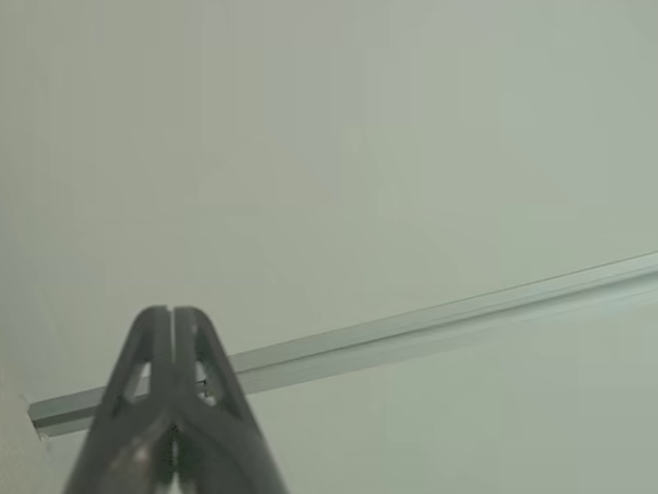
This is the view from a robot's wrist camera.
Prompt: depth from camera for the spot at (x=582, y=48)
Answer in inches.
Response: 26.3 inches

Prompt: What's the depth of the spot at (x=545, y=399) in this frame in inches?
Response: 34.2 inches

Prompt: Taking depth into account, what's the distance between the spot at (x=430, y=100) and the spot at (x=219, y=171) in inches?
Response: 9.0 inches

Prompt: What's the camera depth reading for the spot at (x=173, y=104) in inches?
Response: 24.1 inches

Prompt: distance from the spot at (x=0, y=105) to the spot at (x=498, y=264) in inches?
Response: 23.0 inches

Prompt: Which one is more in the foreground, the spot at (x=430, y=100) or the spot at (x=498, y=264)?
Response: the spot at (x=430, y=100)

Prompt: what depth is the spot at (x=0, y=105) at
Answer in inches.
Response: 22.6 inches

